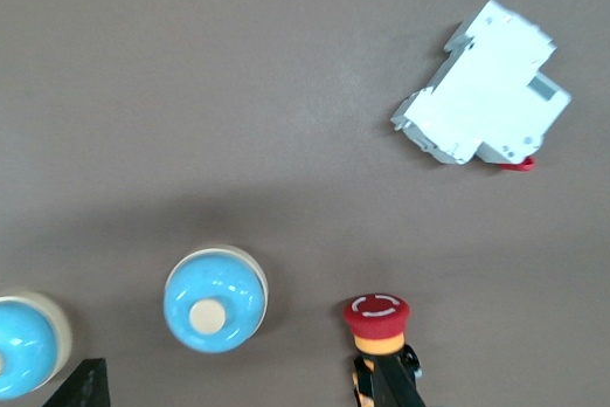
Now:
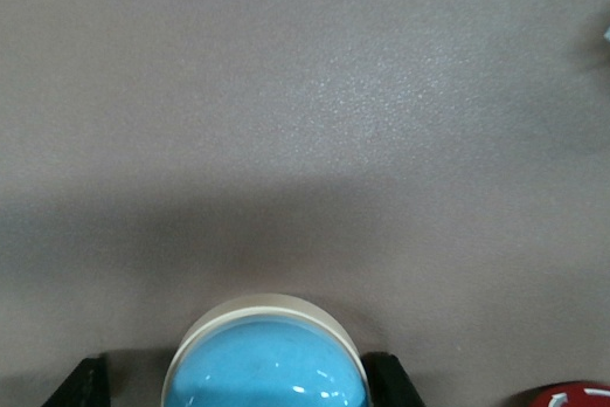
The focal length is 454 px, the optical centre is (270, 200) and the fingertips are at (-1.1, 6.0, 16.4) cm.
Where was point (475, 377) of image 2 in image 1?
[323, 291]
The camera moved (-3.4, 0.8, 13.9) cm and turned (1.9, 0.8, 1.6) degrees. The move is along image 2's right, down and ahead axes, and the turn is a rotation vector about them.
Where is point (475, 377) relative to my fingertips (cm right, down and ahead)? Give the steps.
Same point in image 1: (323, 291)
Lens distortion: small
Without the rotation = (323, 291) rotated by (-1.9, -0.8, -1.6) degrees = (320, 305)
Parallax in x = 320 - 475 = -155 px
Pixels from centre = 320 - 270 = 50 px
Depth = (focal length · move right - pixels from centre · move ahead) / parallax = (454 · (-3.4) - 50 · 13.9) / (-155) = (-1543.6 - 695) / (-155) = -2238.6 / (-155) = 14.4 cm
Right of the camera = (x - centre x) · depth / focal length = (475 - 270) · 14.4 / 454 = 6.5 cm
Down from the camera = (y - centre y) · depth / focal length = (377 - 200) · 14.4 / 454 = 5.6 cm
From the fingertips = (right, down, depth) - fingertips = (6.5, 5.6, 14.4) - (-1.1, 6.0, 16.4) = (7.6, -0.4, -2.0) cm
Between the fingers? no
